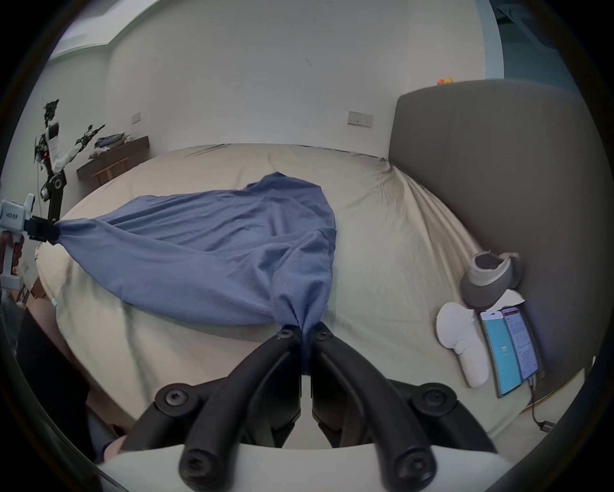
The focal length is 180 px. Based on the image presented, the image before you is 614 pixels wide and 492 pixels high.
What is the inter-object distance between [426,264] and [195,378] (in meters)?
0.39

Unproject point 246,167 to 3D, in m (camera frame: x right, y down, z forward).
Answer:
(-0.250, -0.325, 0.680)

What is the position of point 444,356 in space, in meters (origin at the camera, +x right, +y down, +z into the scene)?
(0.179, 0.143, 0.161)

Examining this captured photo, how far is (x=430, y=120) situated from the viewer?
54.0 cm

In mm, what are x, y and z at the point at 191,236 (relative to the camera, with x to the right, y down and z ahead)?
(-212, -19, 289)

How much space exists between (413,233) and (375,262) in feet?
0.54

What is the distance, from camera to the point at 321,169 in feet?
2.30

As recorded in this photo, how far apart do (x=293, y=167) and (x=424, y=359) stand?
0.74m

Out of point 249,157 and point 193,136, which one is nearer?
point 249,157

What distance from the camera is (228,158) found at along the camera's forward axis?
81.8cm

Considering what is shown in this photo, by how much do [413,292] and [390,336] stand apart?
90 mm

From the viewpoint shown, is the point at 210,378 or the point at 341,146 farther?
the point at 341,146

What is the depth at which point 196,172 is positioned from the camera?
64.5 centimetres

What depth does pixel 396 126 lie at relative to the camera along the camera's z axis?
0.95 metres

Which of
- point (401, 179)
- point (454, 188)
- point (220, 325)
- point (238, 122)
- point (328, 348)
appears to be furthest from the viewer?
point (238, 122)

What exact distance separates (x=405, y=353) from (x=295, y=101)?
1.42 meters

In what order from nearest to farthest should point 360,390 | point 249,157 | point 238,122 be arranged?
1. point 360,390
2. point 249,157
3. point 238,122

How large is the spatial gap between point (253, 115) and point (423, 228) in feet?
4.40

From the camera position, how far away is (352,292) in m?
0.24

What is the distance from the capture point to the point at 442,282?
0.846 feet

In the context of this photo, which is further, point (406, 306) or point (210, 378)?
point (406, 306)

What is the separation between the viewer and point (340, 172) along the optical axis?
686mm

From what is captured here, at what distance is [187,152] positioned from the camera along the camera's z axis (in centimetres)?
103.9
